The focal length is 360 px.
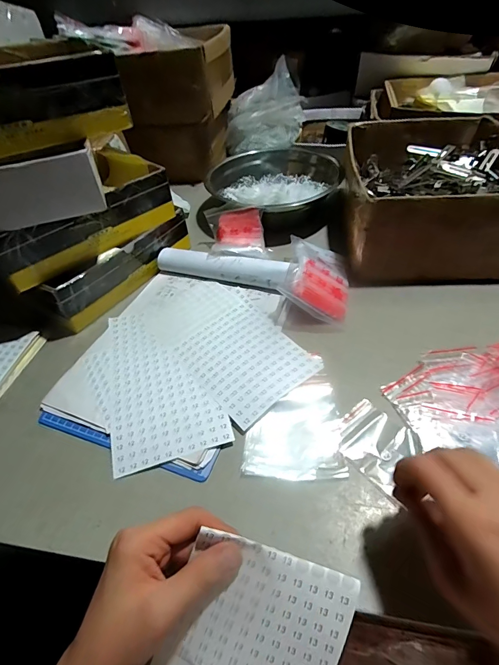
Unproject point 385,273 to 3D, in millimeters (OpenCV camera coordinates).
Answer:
(195, -85, 521)

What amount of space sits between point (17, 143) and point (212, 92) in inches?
17.33

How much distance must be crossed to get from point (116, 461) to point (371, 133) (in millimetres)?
669

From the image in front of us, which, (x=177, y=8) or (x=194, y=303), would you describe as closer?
(x=194, y=303)

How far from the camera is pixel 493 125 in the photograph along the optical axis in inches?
23.74

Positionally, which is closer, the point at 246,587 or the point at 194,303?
the point at 246,587

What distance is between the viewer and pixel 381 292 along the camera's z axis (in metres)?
0.525

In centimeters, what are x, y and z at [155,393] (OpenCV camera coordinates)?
(-10.8, 7.0, 41.9)

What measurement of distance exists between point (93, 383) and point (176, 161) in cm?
55.3

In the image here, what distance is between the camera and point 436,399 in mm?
385

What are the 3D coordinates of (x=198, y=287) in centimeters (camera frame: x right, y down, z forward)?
(-7.6, -6.8, 54.1)

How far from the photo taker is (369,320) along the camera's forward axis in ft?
1.601

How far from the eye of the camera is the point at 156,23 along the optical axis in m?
0.761

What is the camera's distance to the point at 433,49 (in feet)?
2.589

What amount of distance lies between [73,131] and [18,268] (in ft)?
0.559

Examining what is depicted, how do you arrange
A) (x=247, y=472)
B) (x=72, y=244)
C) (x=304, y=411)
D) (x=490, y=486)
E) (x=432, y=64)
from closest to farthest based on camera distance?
(x=490, y=486)
(x=247, y=472)
(x=304, y=411)
(x=72, y=244)
(x=432, y=64)

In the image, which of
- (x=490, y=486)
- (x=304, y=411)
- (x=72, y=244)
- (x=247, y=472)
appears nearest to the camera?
(x=490, y=486)

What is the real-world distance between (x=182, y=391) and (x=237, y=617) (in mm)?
218

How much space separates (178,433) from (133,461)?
0.051m

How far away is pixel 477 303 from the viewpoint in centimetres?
50.1

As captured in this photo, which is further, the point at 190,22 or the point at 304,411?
the point at 190,22

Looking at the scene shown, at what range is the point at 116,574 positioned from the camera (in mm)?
243

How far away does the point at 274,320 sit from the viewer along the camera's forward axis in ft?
1.591
